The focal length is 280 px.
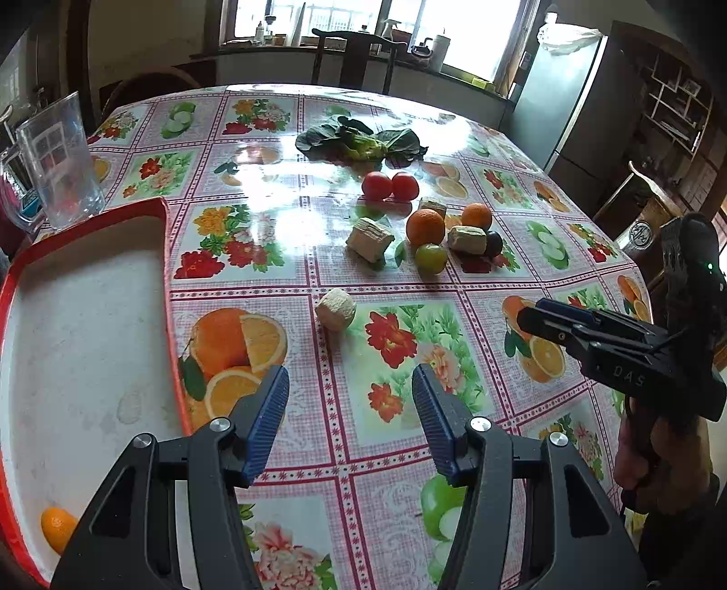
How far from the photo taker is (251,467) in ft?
0.220

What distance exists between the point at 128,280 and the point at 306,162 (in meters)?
0.237

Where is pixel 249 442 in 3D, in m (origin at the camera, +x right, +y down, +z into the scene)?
(-0.029, 0.042, 0.070)

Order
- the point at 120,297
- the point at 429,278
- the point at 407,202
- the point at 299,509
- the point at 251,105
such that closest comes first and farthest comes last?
the point at 299,509 → the point at 120,297 → the point at 429,278 → the point at 407,202 → the point at 251,105

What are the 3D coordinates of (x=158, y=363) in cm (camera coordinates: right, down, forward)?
(-12.0, 4.1, 14.3)

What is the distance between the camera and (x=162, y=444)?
0.066m

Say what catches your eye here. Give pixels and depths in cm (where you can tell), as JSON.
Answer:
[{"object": "dark plum", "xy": [494, 243], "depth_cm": 25.4}, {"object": "clear jug", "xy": [61, 164]}, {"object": "green fruit", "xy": [430, 258], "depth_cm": 21.9}]

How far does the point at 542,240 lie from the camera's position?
301 millimetres

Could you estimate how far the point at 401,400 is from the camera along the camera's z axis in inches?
6.38

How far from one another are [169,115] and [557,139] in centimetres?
159.1

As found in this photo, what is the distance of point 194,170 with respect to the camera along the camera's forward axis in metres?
0.270

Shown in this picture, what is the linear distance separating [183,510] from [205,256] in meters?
0.184

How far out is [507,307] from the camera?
22.9 centimetres

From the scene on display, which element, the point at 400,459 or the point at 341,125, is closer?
the point at 400,459

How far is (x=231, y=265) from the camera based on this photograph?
0.202m

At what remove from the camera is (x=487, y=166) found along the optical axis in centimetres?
38.8

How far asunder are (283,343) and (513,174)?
1.547ft

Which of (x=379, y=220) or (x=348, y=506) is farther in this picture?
(x=379, y=220)
